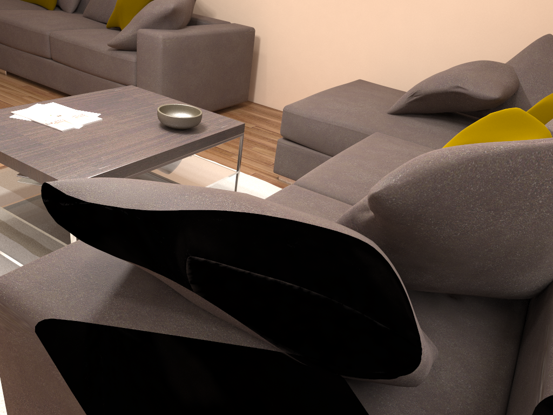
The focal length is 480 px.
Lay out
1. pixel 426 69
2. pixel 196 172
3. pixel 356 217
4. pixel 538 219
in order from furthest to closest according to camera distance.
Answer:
pixel 426 69 > pixel 196 172 > pixel 356 217 > pixel 538 219

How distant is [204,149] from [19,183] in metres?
0.89

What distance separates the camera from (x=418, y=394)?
1068mm

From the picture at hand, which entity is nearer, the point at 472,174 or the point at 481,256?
the point at 472,174

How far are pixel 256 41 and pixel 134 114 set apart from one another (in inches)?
101

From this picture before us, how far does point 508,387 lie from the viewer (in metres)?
1.17

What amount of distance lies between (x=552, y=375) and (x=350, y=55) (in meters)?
3.74

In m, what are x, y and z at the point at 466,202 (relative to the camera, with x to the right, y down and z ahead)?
(0.37, -0.01, 0.93)

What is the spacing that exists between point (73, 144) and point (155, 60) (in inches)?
68.1

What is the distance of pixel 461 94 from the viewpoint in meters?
2.76

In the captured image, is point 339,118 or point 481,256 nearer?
point 481,256

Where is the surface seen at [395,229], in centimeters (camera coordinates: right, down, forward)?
(25, 5, 102)

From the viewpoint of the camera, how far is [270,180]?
10.9ft

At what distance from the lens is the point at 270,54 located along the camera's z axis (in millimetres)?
4674

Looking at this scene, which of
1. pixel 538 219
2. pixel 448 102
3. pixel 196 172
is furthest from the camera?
pixel 448 102

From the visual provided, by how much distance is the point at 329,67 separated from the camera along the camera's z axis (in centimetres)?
440

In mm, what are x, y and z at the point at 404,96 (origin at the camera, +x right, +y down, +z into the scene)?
(792, -685, 2969)

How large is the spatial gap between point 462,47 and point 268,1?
5.99 feet

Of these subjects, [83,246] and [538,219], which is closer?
[538,219]

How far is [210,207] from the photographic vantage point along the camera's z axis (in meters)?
0.88

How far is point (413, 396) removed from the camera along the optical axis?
1063 millimetres

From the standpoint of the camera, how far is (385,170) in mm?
2199

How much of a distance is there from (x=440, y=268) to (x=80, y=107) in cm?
204
